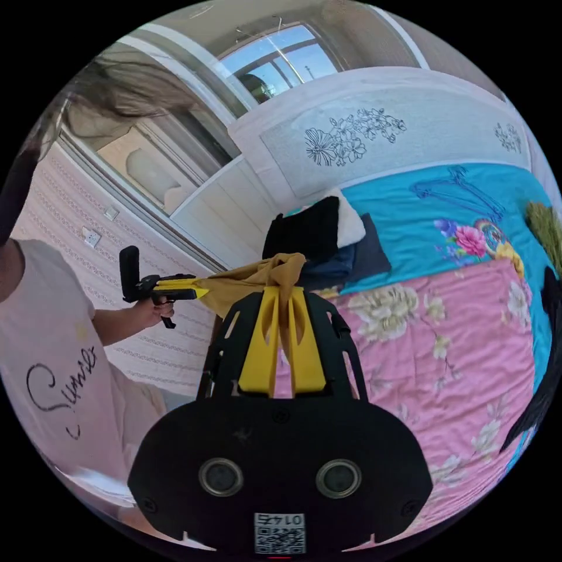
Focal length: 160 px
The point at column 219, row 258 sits 1.322 m from the camera.
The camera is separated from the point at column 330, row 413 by 0.044 m.
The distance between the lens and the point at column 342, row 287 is 0.430 m.
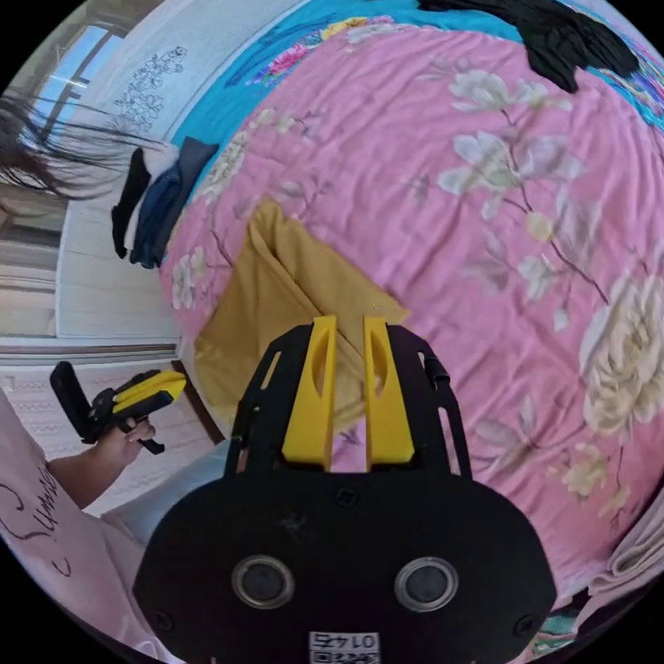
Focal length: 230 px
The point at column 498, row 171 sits 0.144 m from the camera.
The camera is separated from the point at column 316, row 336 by 0.102 m.
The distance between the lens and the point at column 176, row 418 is 1.118 m.
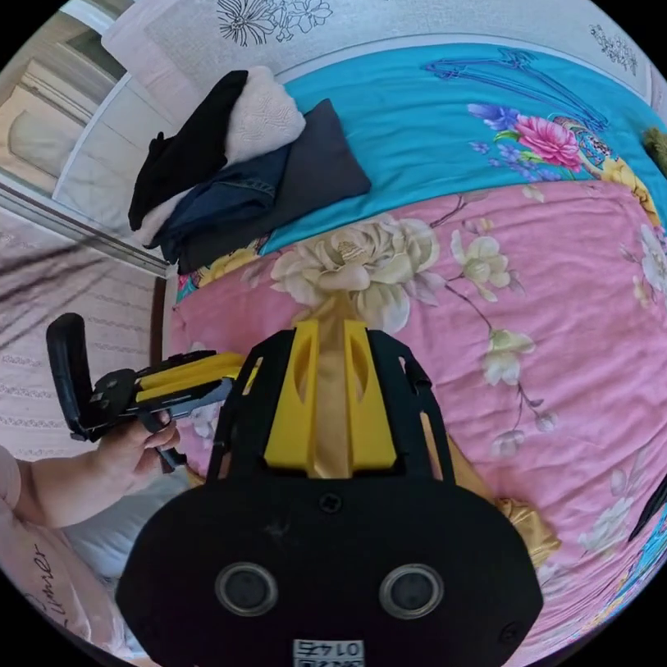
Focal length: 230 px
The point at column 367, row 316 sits 0.212 m from the camera.
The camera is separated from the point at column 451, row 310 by 0.188 m.
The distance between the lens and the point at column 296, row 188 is 0.237 m.
